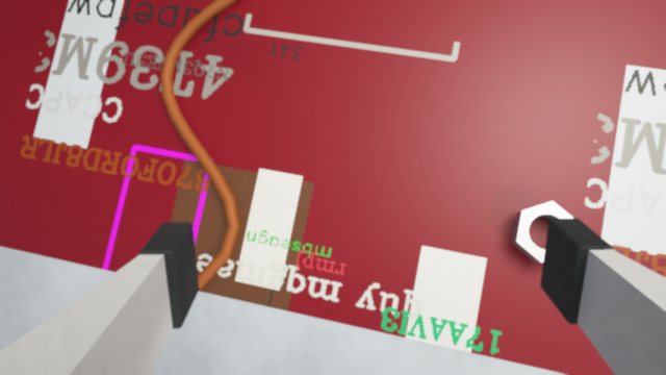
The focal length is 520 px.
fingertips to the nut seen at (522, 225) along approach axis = 10 centimetres
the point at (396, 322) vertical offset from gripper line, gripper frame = down 9 centimetres
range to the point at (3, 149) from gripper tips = 27 centimetres
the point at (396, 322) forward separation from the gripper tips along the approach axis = 10 centimetres
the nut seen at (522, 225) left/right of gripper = right
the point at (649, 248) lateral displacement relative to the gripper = right 14 centimetres
